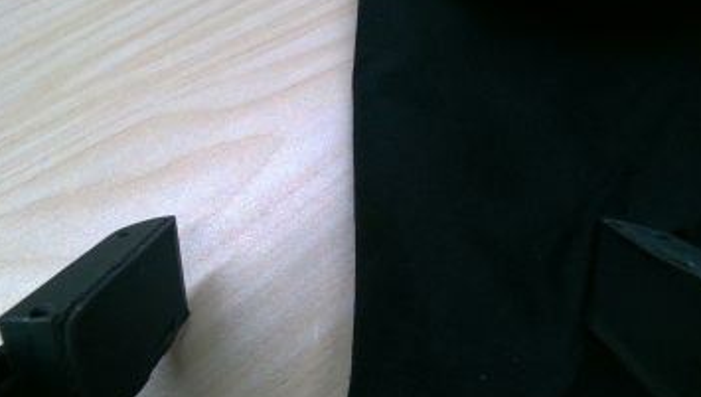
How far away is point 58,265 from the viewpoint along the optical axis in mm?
104

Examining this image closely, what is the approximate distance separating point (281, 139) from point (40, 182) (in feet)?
0.22

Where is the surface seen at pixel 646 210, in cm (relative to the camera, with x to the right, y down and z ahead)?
(6.9, 0.3, 10.1)

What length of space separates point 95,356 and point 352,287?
52 millimetres

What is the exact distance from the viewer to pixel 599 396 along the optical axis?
84mm

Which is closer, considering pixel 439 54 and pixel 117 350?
pixel 117 350

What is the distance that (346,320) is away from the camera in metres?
0.09

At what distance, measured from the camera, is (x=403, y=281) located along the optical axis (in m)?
0.09

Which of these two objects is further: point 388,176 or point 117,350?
point 388,176

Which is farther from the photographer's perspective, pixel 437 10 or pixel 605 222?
pixel 437 10

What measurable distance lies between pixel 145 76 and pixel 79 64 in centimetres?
2.2

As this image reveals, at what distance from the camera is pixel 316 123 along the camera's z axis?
0.13m

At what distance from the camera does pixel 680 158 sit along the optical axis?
105 millimetres

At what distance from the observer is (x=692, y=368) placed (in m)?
0.07

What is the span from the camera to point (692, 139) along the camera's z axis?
0.353 feet

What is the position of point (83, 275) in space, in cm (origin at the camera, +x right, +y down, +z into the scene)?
(-4.1, 1.2, 6.4)

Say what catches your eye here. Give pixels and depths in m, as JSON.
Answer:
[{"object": "cloth", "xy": [518, 174], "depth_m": 0.105}]

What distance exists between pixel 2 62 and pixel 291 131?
3.74 inches
